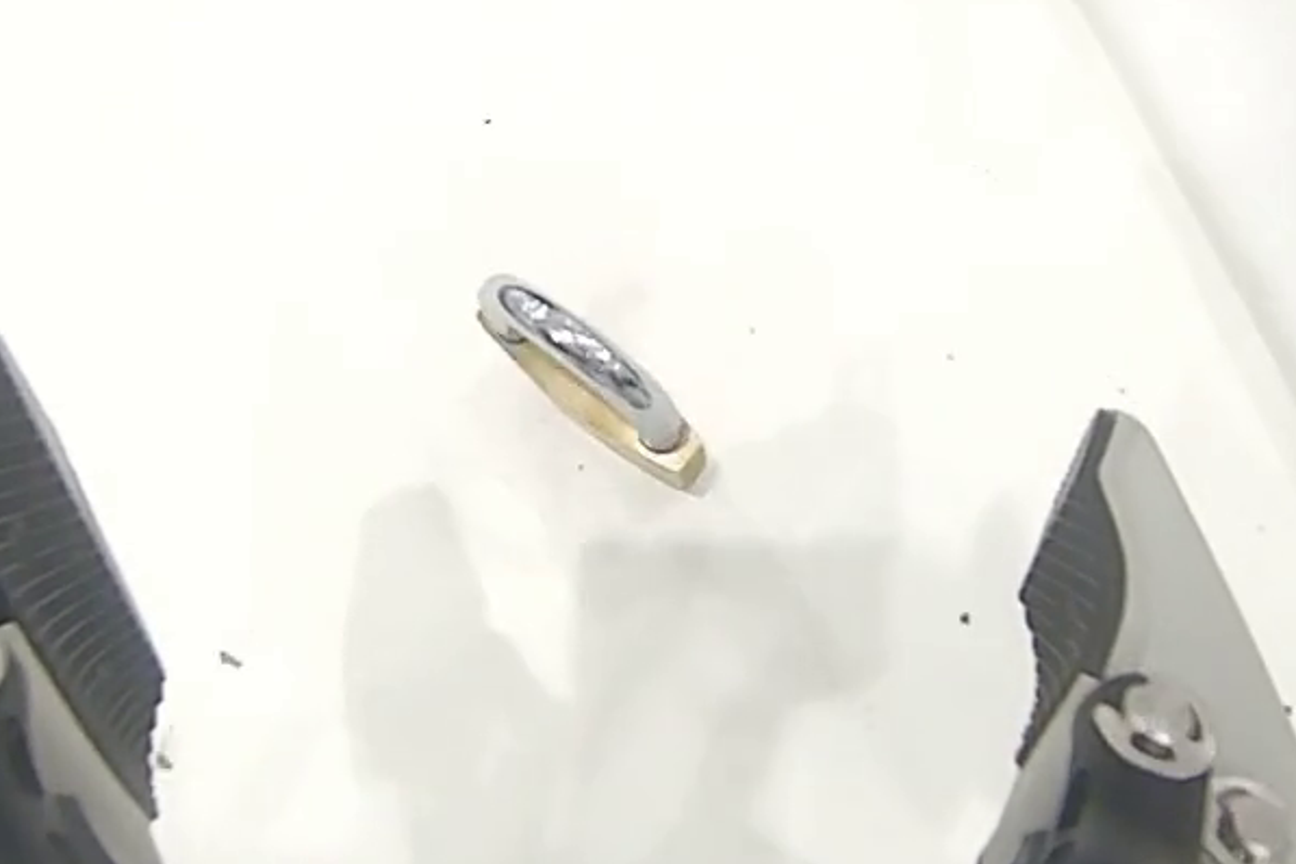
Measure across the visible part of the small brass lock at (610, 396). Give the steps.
Physical span ≈ 5.5 cm
Edges: (482, 289), (701, 473)
Span in the image = √((701 − 482)² + (473 − 289)²) = 286 px
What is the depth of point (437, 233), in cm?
22.4
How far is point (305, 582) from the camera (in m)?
0.21
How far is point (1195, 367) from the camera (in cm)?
19.6
